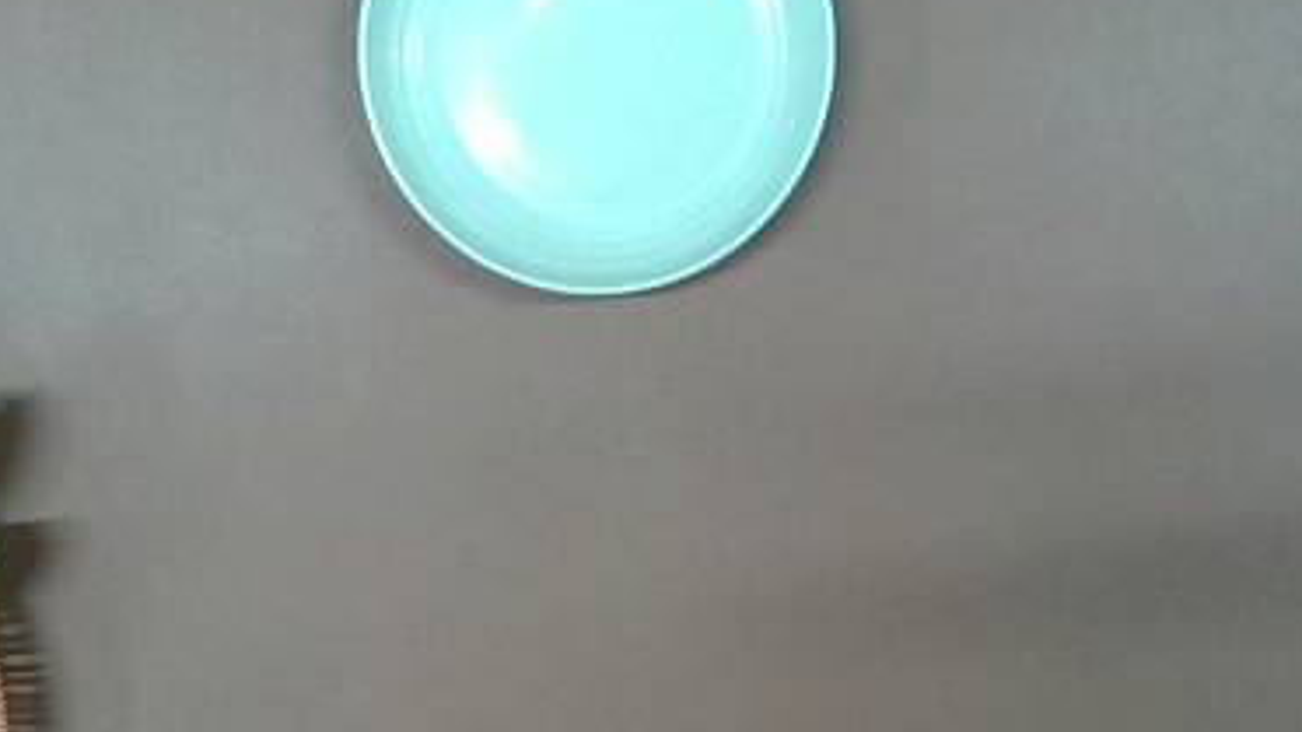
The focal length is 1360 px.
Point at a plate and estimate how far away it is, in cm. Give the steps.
Position in the image: (600, 19)
Edge pixels: (358, 47), (834, 47)
Size in the image = 834 - 358 = 476 px
True size: about 19.9 cm
Depth = focal length * true size / size in the image = 1360 * 19.9 / 476 = 56.9 cm
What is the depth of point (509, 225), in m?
0.59
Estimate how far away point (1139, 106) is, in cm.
59.3
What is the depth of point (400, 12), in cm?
57.0
